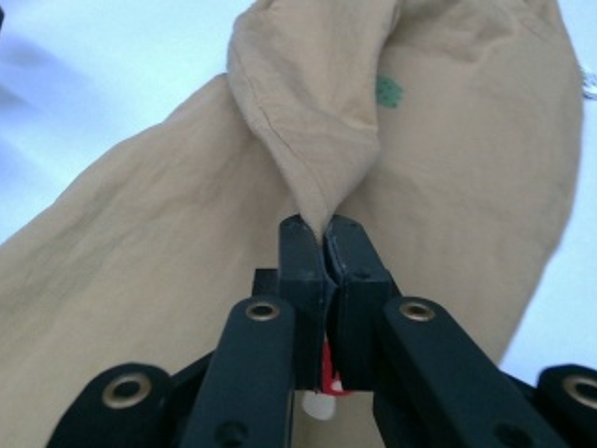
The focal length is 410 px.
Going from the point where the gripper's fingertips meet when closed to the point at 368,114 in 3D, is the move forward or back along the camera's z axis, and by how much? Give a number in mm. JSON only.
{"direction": "forward", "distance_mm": 58}

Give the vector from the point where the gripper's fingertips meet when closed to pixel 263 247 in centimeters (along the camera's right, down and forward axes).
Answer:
(-2.0, 0.4, 6.5)

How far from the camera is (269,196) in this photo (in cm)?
18.9

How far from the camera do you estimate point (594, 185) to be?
0.670 ft

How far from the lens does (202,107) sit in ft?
0.716

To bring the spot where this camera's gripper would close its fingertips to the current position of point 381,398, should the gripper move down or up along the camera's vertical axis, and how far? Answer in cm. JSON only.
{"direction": "down", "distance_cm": 2.6}

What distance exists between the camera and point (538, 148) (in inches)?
8.53

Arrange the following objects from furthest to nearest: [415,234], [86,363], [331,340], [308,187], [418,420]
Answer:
[415,234] → [86,363] → [308,187] → [331,340] → [418,420]

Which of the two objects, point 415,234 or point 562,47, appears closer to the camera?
point 415,234

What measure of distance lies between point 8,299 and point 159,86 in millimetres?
146

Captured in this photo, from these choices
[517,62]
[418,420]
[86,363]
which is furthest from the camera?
[517,62]

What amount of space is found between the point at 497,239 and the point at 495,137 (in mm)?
66

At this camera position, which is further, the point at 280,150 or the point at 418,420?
the point at 280,150

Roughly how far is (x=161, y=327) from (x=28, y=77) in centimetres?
20.0

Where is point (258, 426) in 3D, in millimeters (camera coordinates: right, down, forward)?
(-5, 24, 48)

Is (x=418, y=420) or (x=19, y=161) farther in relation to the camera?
(x=19, y=161)

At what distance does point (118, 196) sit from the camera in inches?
7.51

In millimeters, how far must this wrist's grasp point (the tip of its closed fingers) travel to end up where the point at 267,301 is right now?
40

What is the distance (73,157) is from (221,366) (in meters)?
0.197

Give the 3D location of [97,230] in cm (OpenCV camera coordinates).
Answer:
(-9.2, 0.3, 18.3)

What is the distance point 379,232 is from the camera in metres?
0.188

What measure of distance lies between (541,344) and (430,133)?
11.7cm

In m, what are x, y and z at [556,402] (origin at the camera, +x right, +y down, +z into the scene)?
(0.035, 0.024, 0.056)

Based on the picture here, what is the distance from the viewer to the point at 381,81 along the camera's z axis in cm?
24.4

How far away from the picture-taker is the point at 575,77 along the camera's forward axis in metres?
0.237

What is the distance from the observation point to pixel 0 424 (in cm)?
14.0

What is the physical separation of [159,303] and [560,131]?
222 mm
